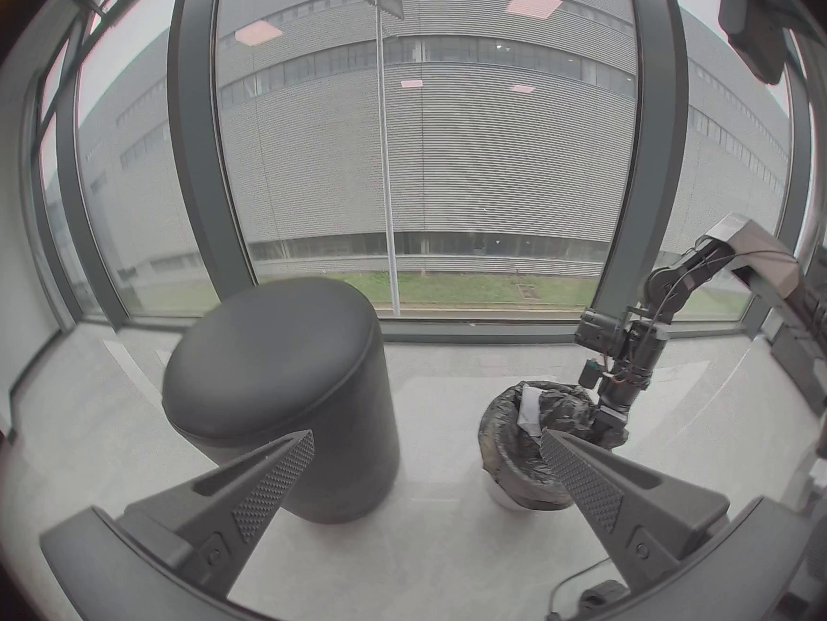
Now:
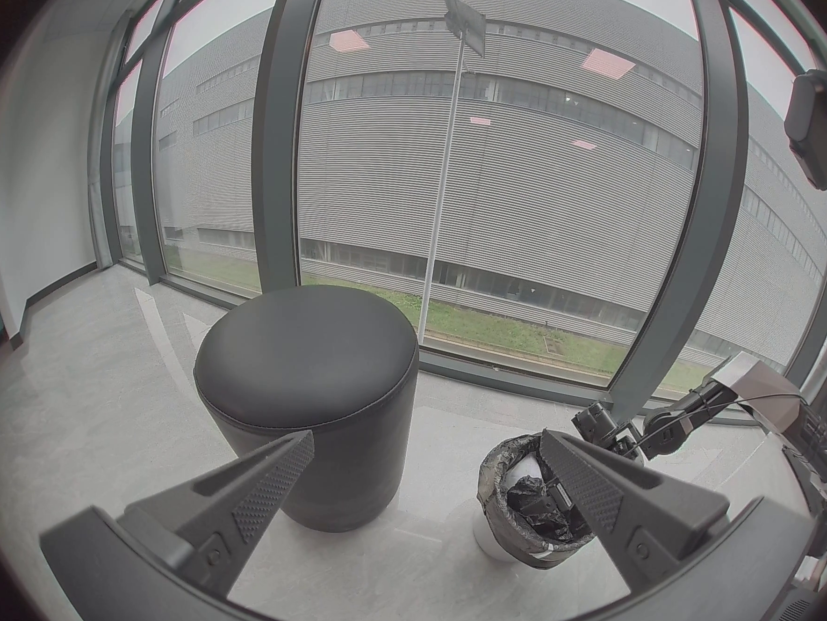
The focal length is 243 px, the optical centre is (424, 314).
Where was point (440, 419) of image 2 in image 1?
[431, 388]
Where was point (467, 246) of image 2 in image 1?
[424, 212]
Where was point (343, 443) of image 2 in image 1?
[321, 432]
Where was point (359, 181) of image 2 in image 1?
[300, 170]
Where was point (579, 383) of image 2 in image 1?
[560, 321]
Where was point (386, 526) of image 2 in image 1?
[400, 503]
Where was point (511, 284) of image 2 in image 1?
[475, 240]
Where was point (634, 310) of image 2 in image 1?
[599, 242]
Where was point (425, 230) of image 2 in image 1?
[378, 205]
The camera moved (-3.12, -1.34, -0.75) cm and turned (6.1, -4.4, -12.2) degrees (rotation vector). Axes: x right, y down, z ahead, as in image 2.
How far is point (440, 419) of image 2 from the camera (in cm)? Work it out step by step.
Same point in image 1: (431, 388)
Lens distortion: small
With the camera's turn undone = (431, 388) rotated by (-6.1, 4.4, 12.2) degrees = (431, 419)
Disparity in x = 431 - 440 = -9 px, too small to triangulate
Estimated depth: about 73.5 cm
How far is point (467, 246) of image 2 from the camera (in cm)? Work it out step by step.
Same point in image 1: (424, 212)
Lens distortion: small
With the camera's turn undone = (424, 212) rotated by (-6.1, 4.4, 12.2) degrees = (460, 245)
Disparity in x = 460 - 467 = -7 px, too small to triangulate
Estimated depth: about 77.4 cm
